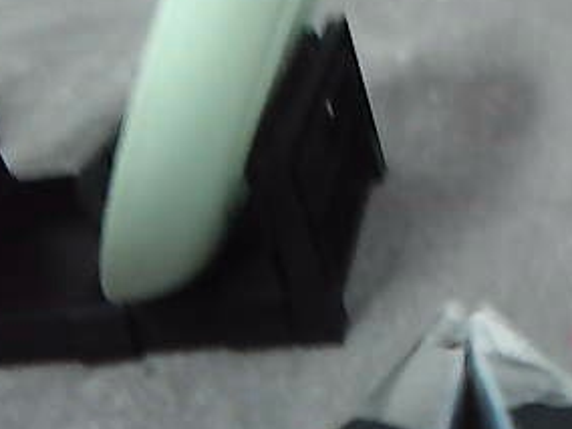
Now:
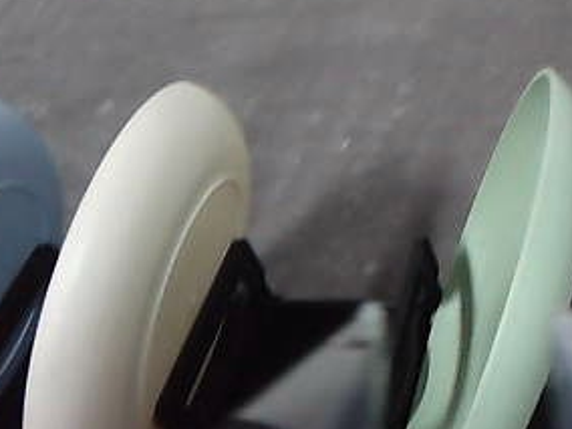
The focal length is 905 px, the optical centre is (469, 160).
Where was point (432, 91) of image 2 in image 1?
hidden
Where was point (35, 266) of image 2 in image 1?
out of view
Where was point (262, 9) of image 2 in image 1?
out of view
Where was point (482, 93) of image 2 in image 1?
hidden
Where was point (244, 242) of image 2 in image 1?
out of view
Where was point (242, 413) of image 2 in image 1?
on the gripper
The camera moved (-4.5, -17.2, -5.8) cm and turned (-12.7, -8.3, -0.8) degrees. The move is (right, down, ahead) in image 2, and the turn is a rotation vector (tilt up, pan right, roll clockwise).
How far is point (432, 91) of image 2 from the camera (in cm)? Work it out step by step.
Match in image 1: hidden, so can't triangulate
Depth by eye ≈ 65.0 cm
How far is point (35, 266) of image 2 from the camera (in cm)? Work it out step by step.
Match in image 1: out of view, so can't triangulate
Depth by eye ≈ 49.2 cm
